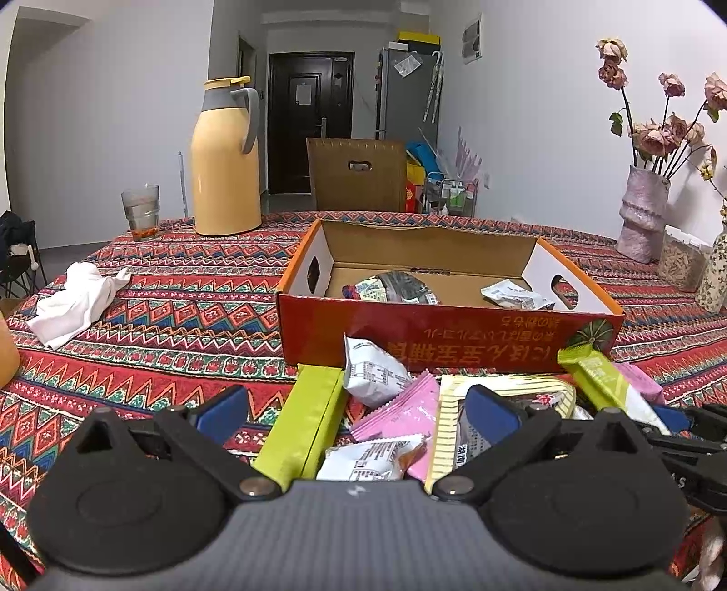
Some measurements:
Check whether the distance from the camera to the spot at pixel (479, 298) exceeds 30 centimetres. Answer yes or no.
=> Yes
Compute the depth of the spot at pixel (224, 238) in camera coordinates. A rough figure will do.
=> 60 centimetres
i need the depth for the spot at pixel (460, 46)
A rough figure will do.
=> 202 centimetres
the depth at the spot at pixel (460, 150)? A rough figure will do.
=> 230 centimetres
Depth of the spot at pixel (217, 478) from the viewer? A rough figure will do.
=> 6 centimetres
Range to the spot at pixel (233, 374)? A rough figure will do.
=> 27 centimetres
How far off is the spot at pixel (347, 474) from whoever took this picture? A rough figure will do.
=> 16 centimetres
